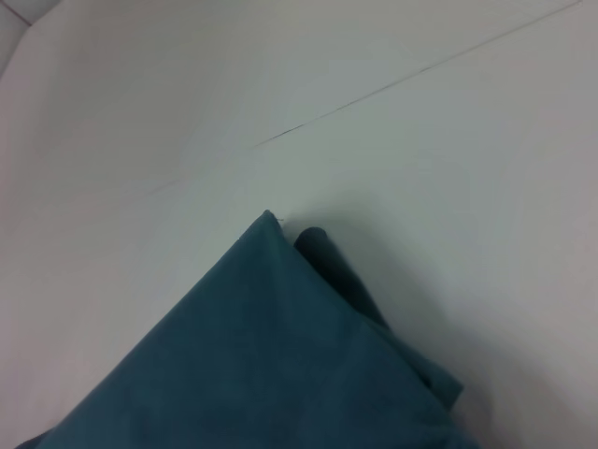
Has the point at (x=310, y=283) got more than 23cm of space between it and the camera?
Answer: Yep.
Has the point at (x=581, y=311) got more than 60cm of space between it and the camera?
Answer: Nope.
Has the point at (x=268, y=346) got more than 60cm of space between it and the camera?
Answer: Nope.
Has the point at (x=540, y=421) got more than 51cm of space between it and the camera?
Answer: Nope.
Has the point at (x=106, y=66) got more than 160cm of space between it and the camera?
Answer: Nope.
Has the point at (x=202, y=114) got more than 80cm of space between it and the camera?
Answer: Nope.
